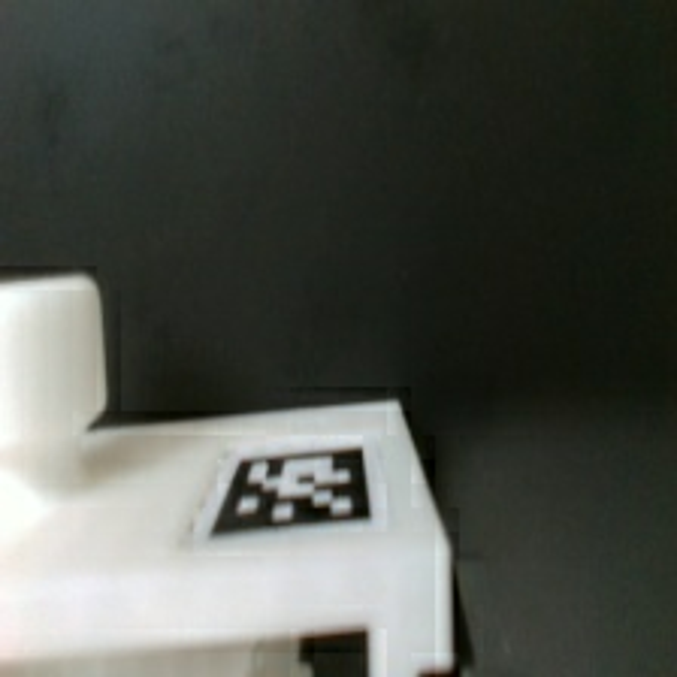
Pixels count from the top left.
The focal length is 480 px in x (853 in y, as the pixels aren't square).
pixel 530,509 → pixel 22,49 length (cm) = 10.9
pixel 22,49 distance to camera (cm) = 8.8
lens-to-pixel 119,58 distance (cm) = 8.8
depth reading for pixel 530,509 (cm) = 9.6
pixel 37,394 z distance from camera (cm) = 6.8
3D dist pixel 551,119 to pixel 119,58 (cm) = 8.0
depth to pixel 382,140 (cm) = 8.9
